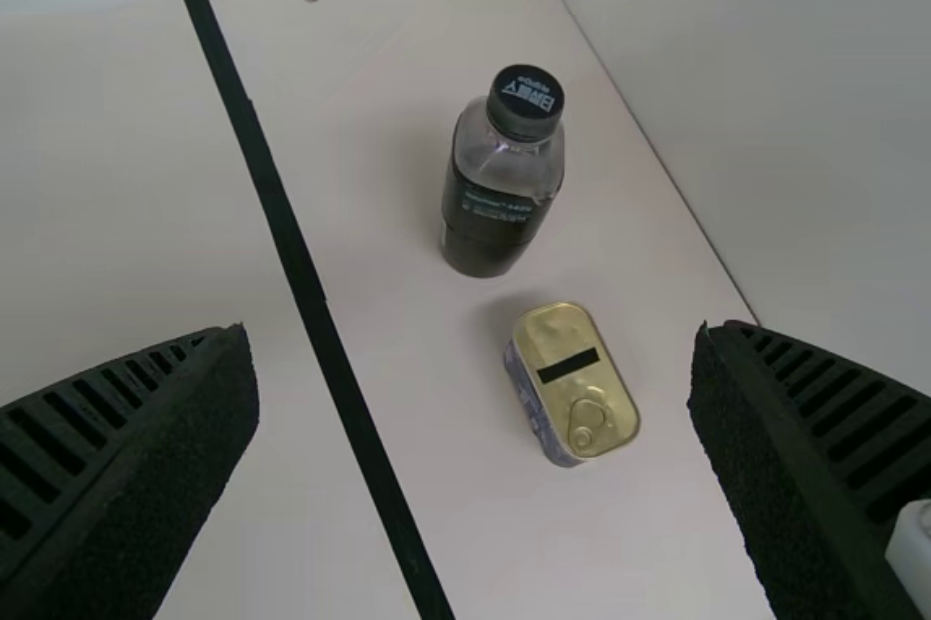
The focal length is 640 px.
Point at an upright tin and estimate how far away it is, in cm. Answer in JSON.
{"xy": [570, 382], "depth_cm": 40.2}
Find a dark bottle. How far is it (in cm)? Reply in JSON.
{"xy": [500, 179], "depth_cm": 35.9}
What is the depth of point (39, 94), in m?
0.45
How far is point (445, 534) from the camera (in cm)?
39.1
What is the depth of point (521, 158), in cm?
35.0
